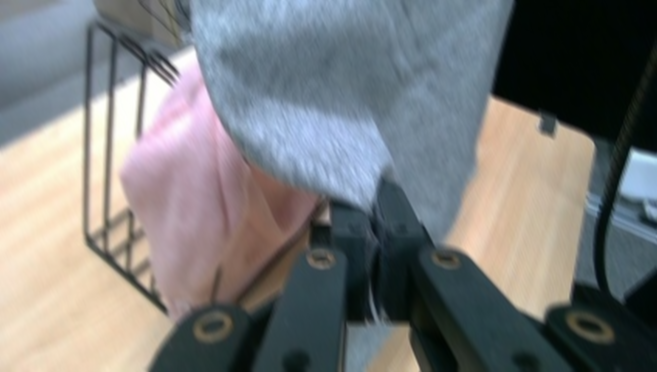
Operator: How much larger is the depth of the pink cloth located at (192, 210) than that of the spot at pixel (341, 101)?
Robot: Roughly 7.4 cm.
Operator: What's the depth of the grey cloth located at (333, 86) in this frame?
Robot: Roughly 10.7 cm.
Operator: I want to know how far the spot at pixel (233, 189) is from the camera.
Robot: Roughly 18.1 cm.
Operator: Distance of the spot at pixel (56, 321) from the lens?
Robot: Roughly 27.6 cm.
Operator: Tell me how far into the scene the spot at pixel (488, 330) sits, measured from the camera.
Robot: Roughly 5.2 cm.
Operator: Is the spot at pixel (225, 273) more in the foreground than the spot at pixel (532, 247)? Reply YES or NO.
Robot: YES.
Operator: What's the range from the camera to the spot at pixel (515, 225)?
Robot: Roughly 37.4 cm.
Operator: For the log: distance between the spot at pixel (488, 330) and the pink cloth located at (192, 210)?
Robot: Roughly 16.9 cm.
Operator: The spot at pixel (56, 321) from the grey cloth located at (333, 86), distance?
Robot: Roughly 31.8 cm.
